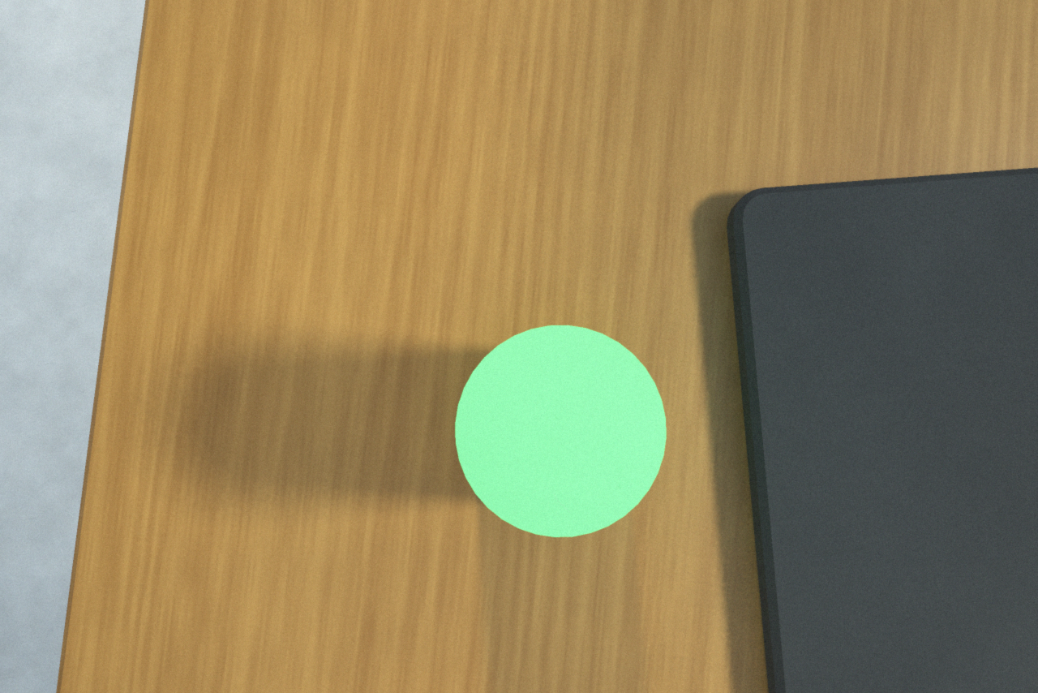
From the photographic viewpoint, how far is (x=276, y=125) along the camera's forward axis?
26.5 centimetres

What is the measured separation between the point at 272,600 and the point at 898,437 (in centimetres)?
16.8

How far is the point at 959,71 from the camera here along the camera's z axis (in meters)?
0.267

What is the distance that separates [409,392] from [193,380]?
5.8cm

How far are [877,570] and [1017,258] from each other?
8.8 centimetres

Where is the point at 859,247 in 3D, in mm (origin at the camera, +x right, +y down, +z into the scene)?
(88, -25, 251)

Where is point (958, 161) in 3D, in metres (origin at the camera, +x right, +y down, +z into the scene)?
(0.120, -0.050, 0.265)

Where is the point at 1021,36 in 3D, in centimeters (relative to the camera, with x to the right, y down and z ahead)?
(13.8, -8.5, 26.7)

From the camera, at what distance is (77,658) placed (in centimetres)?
25.6

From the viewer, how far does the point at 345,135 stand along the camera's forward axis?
26.5 centimetres

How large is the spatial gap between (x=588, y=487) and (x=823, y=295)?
101 mm

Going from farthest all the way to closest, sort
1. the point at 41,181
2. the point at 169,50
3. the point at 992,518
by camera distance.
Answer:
the point at 41,181
the point at 169,50
the point at 992,518

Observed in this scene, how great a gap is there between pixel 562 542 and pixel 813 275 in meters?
0.096

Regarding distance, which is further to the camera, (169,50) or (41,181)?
(41,181)

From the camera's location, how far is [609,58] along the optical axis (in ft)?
0.875

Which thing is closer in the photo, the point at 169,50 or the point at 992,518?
the point at 992,518

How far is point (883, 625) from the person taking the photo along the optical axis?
9.64 inches

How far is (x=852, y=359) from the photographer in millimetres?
249

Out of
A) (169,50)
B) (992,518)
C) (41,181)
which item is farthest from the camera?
(41,181)

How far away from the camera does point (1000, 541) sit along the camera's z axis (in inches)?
9.69

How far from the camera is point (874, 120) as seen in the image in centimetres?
26.6

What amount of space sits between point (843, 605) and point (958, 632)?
0.096 ft
